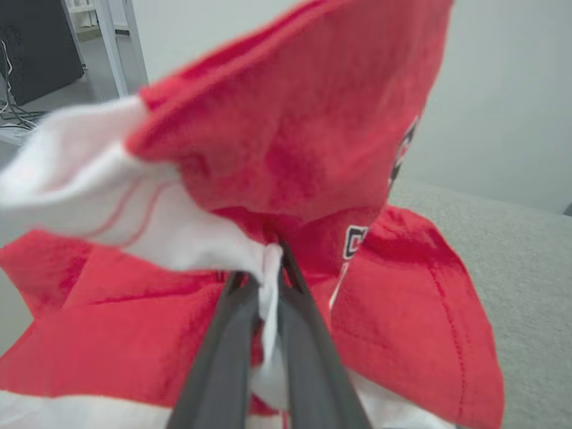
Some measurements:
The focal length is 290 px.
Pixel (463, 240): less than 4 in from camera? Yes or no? No
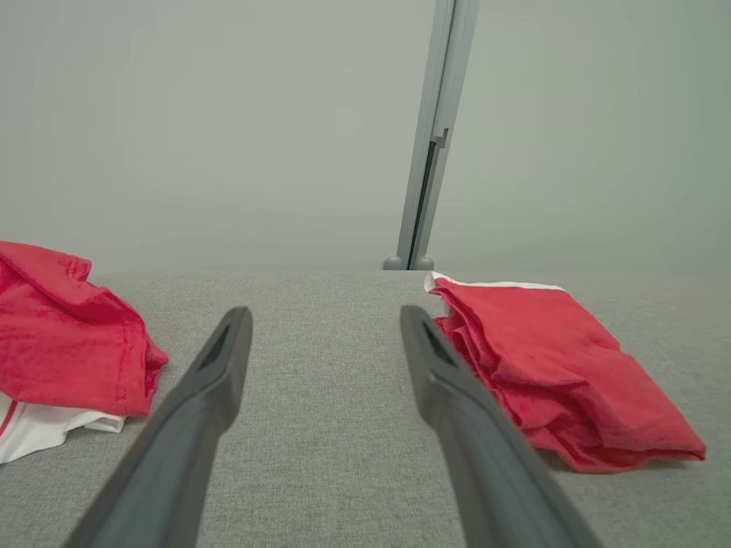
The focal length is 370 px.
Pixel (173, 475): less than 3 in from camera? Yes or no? Yes
